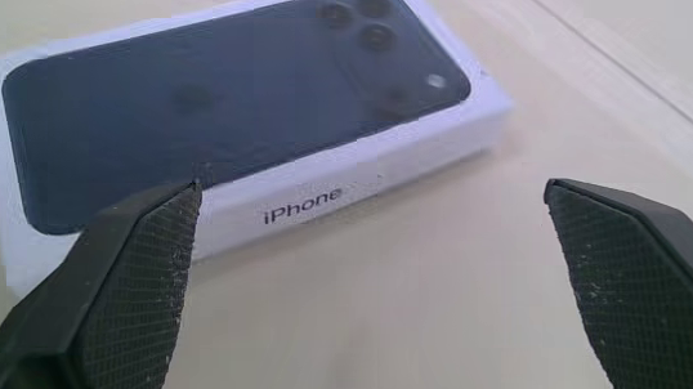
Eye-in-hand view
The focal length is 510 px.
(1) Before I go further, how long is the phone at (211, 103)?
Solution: Lengthwise, the phone at (211, 103) comes in at around 16.0 centimeters.
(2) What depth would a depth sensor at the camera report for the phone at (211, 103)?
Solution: From the viewpoint of this photo, the phone at (211, 103) is 17.7 centimeters away.
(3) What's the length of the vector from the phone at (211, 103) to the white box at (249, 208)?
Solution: The distance from the phone at (211, 103) to the white box at (249, 208) is 4.2 centimeters.
